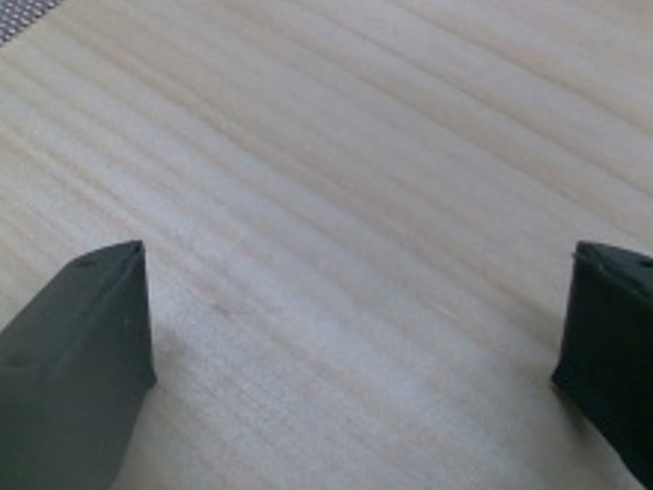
Input: From where the camera is, is point [313, 414] the more distant one compared to point [330, 185]?
Output: No.
Input: I'd like the distance from the camera to point [443, 265]. Report lengths in centimetres. No need to be exact. Write numbers in words.
Output: Twelve centimetres.
Input: Which of point [298, 105] and point [366, 485] is at the front, depth-wise?
Output: Point [366, 485].
